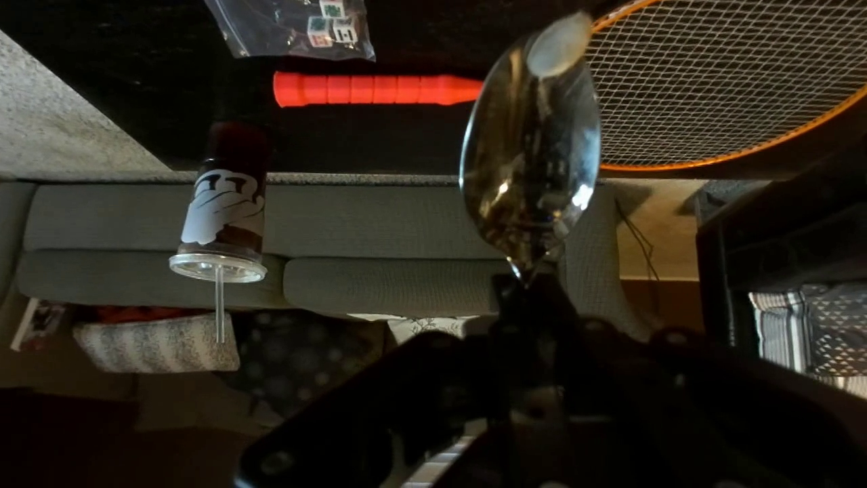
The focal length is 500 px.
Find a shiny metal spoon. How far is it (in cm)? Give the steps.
Pixel: (531, 139)
Edges: (518, 278), (542, 31)
Apparent size = √((542 - 518)² + (278 - 31)²) = 248 px
Real size ≈ 7.4 cm
Depth = focal length · real size / apparent size = 500 · 7.4 / 248 = 14.9 cm
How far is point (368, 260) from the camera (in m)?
1.482
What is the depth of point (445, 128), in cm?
50.1
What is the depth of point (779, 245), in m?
1.122
